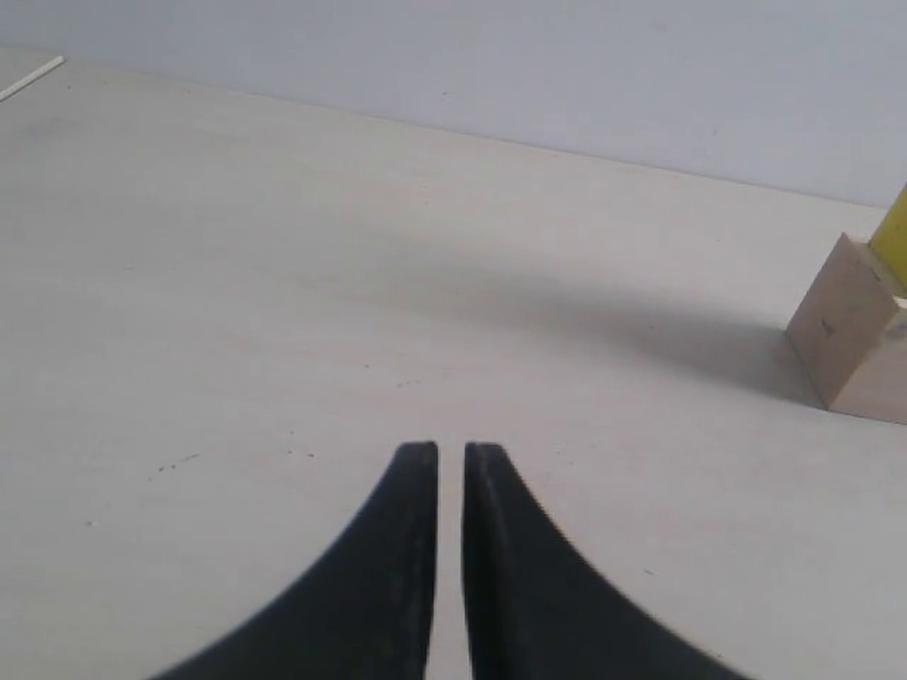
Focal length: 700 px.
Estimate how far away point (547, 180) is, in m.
0.607
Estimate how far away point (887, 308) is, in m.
0.379
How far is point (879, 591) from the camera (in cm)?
32.1
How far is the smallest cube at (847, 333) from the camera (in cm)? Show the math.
Physical size ≈ 10.5 cm
Edges: (847, 237), (847, 412)
Apparent size = 412 − 237 = 175 px
Distance from the camera = focal length × physical size / apparent size = 700 × 10.5 / 175 = 42.0 cm
